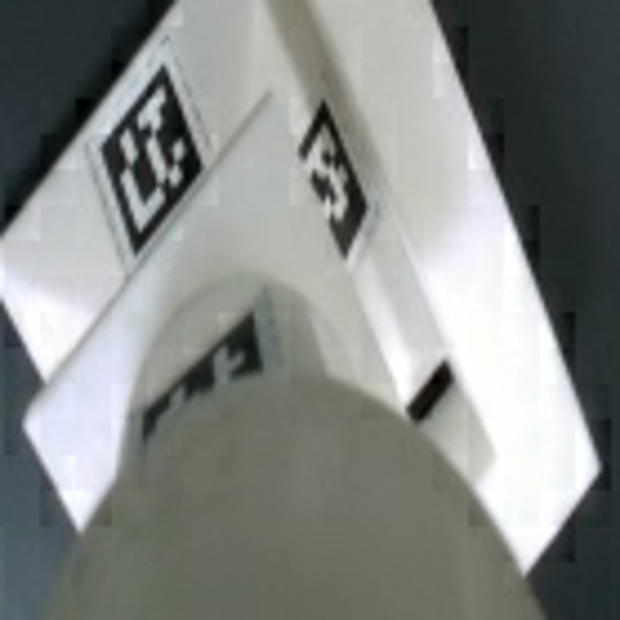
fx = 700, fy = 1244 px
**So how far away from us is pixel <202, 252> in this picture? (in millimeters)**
124 millimeters

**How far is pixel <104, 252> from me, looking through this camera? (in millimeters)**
165 millimeters

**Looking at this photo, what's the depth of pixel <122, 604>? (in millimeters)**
61 millimeters

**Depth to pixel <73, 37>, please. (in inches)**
6.8 inches

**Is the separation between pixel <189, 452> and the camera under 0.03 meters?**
no

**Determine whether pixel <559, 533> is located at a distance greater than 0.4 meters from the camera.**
no

